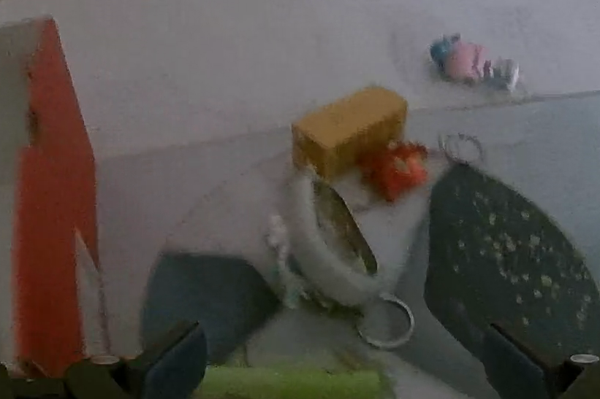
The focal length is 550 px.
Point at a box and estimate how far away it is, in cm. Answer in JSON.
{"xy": [361, 122], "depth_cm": 32.2}
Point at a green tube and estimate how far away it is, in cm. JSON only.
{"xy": [284, 389], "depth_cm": 22.2}
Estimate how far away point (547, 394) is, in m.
0.103
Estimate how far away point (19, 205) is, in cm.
16.0
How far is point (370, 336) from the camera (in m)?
0.258
